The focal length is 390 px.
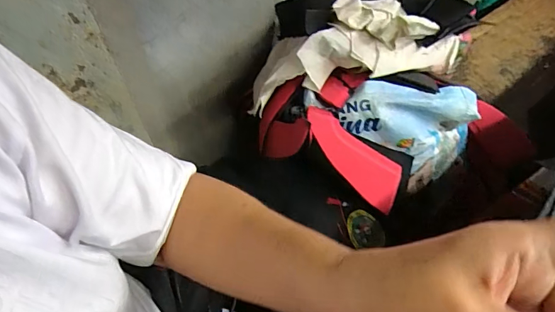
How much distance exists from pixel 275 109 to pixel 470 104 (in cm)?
29.0

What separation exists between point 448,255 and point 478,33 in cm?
91.1

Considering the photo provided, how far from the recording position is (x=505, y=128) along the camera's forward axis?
68.0cm

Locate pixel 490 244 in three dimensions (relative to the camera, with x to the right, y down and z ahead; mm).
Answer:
(93, 39, 171)

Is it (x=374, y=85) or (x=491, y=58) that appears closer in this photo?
(x=374, y=85)

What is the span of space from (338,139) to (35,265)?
39.7 cm

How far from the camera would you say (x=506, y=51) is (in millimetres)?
899

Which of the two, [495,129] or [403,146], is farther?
[495,129]

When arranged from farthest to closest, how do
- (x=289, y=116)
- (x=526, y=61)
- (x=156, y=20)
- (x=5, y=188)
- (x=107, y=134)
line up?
(x=526, y=61) → (x=289, y=116) → (x=156, y=20) → (x=107, y=134) → (x=5, y=188)

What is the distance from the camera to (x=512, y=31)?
3.033 ft

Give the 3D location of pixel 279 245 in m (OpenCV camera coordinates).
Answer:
(0.001, 0.057, 0.249)

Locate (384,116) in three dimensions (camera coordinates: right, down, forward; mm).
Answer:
(149, -55, 546)

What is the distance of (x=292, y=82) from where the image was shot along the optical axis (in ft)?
1.91

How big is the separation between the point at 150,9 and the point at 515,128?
616 millimetres

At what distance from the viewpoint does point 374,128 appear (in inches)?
21.72

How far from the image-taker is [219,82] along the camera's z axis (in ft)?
2.35

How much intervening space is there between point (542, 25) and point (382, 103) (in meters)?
0.67

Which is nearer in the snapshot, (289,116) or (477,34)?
(289,116)

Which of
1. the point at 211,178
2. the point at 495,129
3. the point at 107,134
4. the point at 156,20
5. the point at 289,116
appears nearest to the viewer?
the point at 107,134

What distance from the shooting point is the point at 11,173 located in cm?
20.9

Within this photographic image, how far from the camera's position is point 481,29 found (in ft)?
3.07

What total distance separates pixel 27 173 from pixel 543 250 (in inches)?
10.11

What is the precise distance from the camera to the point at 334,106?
0.54m
